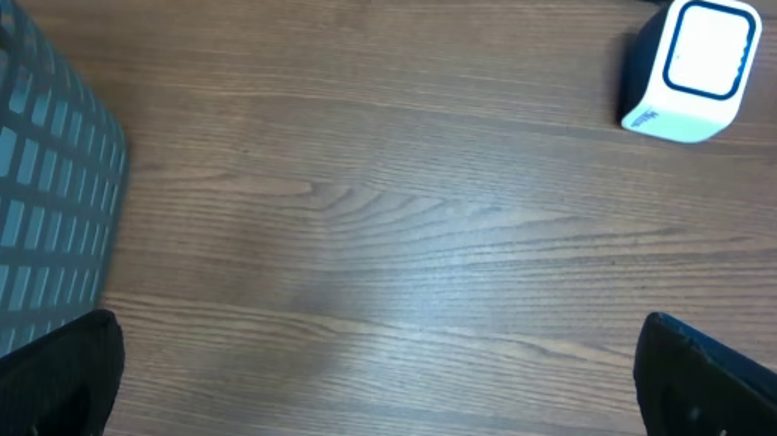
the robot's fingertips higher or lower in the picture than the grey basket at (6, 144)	lower
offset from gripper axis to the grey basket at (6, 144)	left 8.2 inches, down 1.5 inches
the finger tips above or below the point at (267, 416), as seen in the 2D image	above
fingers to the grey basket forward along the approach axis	7.1 inches
